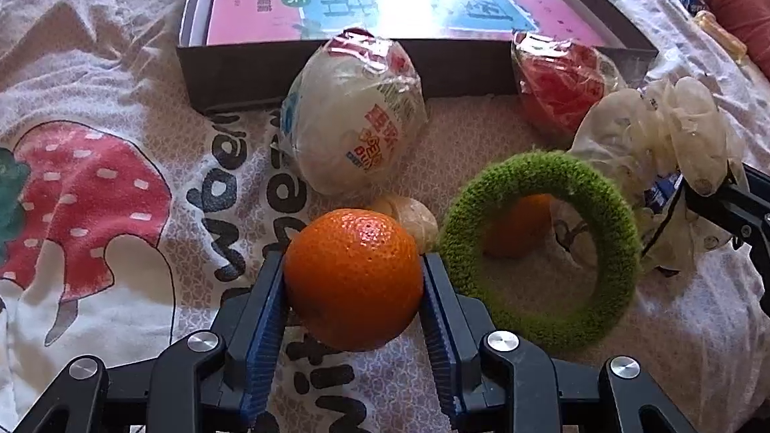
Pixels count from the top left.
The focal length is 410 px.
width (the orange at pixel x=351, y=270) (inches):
1.4
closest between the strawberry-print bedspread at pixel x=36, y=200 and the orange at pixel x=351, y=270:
orange
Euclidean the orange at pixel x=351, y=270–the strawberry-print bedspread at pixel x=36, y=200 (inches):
5.8
